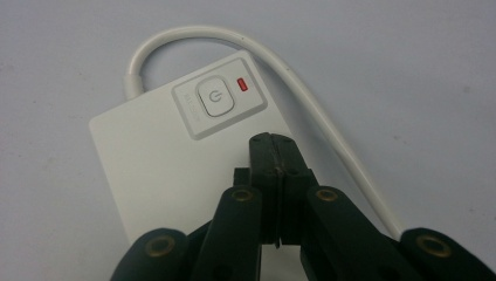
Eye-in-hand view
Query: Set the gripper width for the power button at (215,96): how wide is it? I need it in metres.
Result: 0.013 m
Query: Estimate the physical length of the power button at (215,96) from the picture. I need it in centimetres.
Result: 1.9 cm
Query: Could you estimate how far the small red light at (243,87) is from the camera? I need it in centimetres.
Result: 11.8 cm
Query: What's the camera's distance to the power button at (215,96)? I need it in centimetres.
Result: 11.7 cm
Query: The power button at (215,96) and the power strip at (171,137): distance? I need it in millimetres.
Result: 28 mm
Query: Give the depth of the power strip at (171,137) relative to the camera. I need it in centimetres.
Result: 11.6 cm
